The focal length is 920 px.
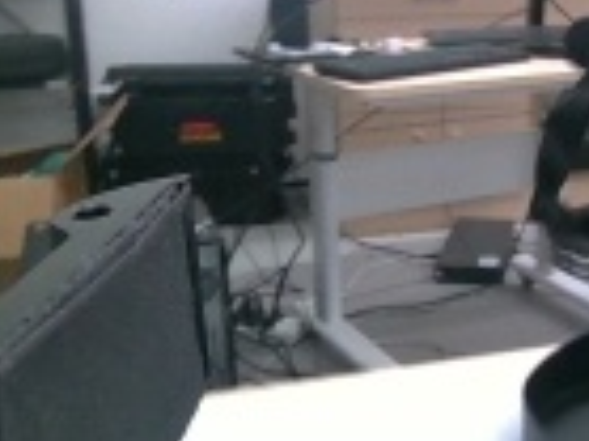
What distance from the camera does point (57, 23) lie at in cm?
310.9

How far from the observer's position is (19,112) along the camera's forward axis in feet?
10.182

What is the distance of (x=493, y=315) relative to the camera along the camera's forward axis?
218.3cm

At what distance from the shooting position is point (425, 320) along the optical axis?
7.206 ft

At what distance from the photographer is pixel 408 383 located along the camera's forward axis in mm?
494

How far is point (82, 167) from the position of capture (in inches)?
107.01

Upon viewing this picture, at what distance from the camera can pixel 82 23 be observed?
112.94 inches

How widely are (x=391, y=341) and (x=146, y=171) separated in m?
1.115

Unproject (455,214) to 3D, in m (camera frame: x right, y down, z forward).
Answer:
(0.506, -0.019, 2.840)

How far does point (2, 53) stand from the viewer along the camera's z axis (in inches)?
112.32

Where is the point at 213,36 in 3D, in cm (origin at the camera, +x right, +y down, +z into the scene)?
(-24.7, -60.6, 311.1)

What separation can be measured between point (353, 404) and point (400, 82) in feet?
3.510

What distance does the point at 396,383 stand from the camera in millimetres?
496

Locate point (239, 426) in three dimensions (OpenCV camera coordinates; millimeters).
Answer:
(-24, 100, 469)

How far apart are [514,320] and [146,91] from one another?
1.313m
